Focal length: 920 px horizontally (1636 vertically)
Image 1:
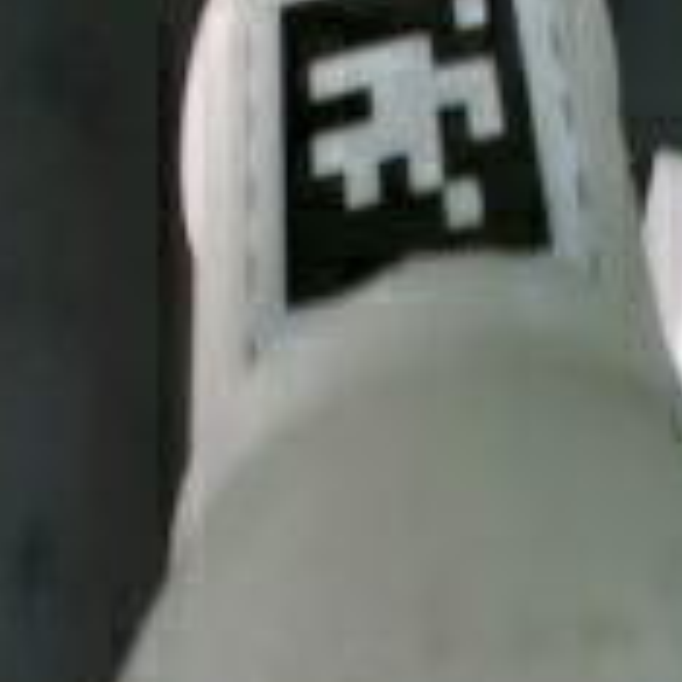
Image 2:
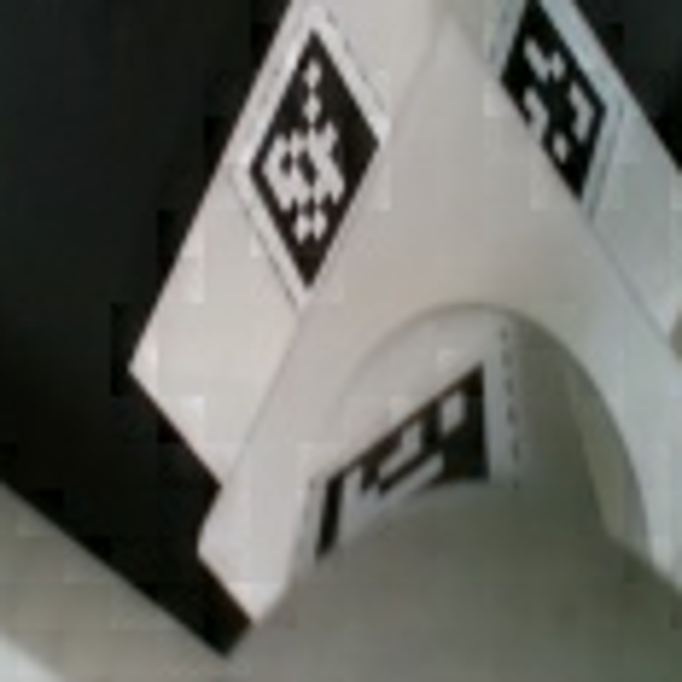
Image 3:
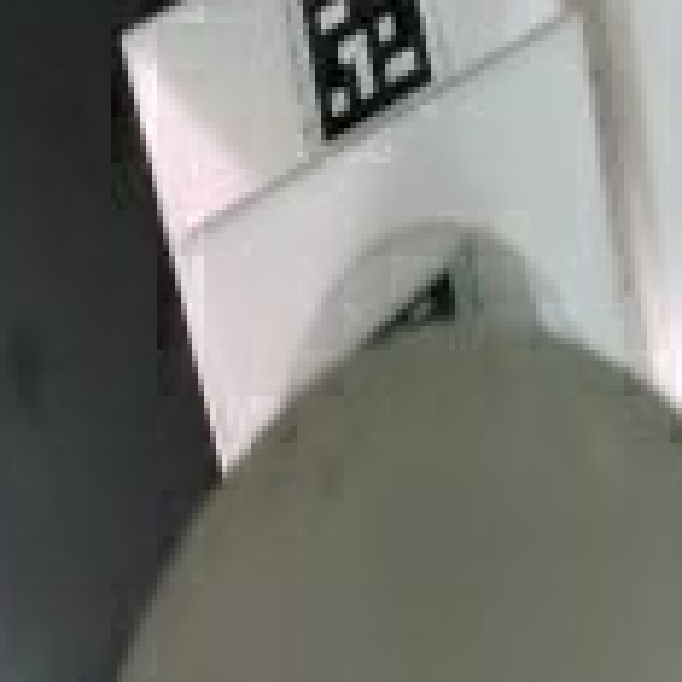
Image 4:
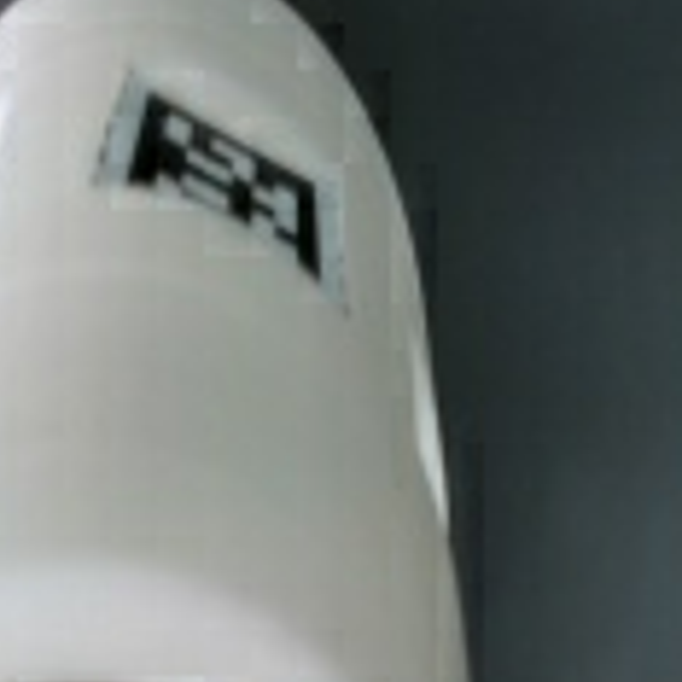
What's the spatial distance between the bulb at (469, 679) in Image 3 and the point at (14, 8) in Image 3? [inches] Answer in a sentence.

The 3D distance between the bulb at (469, 679) in Image 3 and the point at (14, 8) in Image 3 comes to 6 inches.

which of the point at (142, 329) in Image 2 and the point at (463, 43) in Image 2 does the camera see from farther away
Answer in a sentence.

Comparing how far the point at (142, 329) in Image 2 and the point at (463, 43) in Image 2 are from the camera, the farther is the point at (142, 329) in Image 2.

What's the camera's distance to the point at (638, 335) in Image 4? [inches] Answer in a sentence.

From where the picture was taken, the point at (638, 335) in Image 4 is about 8 inches away.

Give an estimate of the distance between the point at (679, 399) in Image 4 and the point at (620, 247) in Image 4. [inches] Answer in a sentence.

distance from the point at (679, 399) in Image 4 to the point at (620, 247) in Image 4 is roughly 1 inch

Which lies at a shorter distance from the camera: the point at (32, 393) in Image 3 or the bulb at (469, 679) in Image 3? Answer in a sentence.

Of the point at (32, 393) in Image 3 and the bulb at (469, 679) in Image 3, nearest the camera position is the bulb at (469, 679) in Image 3.

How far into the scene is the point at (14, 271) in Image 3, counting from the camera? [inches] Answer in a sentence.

Relative to the camera, the point at (14, 271) in Image 3 sits at a depth of 7 inches.

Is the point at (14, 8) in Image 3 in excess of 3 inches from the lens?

Yes.

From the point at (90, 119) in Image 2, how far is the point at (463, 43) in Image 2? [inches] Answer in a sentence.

Going straight from the point at (90, 119) in Image 2 to the point at (463, 43) in Image 2 covers 4 inches.

